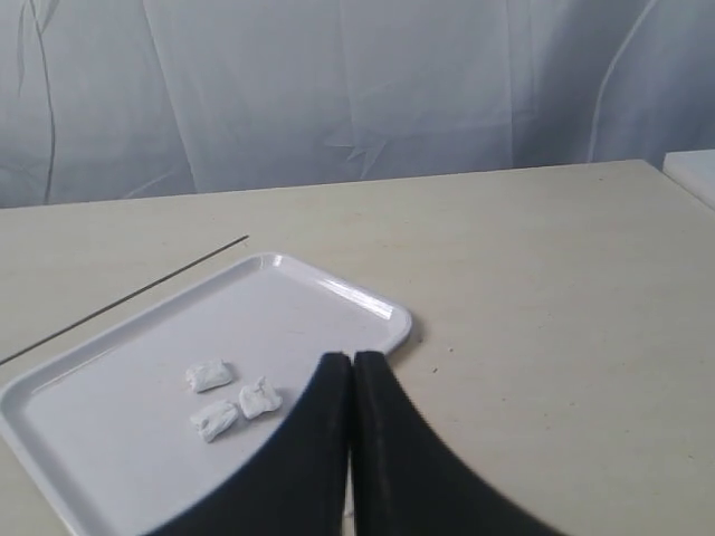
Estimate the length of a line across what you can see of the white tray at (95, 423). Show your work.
Physical size ≈ 25.7 cm
Opposite edges: (36, 483), (359, 289)
Apparent size = √((359 − 36)² + (483 − 289)²) = 377 px
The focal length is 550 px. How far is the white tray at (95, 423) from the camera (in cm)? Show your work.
Depth = focal length × physical size ÷ apparent size = 550 × 25.7 ÷ 377 = 37.5 cm
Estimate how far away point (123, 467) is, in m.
0.34
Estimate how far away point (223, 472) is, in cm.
32.7
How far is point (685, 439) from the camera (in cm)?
32.5
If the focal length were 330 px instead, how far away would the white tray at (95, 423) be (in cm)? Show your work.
Depth = focal length × physical size ÷ apparent size = 330 × 25.7 ÷ 377 = 22.5 cm
